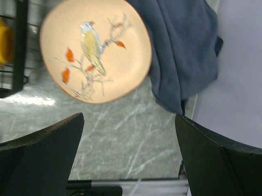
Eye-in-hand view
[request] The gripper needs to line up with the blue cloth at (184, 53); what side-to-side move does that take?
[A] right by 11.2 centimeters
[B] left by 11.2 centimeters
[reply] [A] right by 11.2 centimeters
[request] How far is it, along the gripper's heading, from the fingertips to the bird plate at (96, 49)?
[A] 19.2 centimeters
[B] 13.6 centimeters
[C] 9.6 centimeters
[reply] [A] 19.2 centimeters
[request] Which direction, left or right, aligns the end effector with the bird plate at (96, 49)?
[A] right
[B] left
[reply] [B] left
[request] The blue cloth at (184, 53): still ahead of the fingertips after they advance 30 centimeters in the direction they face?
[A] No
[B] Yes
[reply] [A] No
